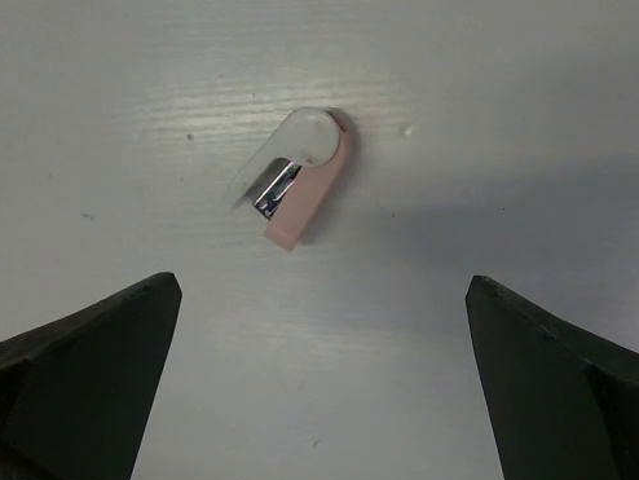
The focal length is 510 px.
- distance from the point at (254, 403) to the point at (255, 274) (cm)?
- 7.4cm
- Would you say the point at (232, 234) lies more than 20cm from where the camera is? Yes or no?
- Yes
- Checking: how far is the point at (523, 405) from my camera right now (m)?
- 0.105m
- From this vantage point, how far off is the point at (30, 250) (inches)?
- 11.6in
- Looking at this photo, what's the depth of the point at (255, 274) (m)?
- 0.267m
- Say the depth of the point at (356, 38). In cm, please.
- 22.9cm
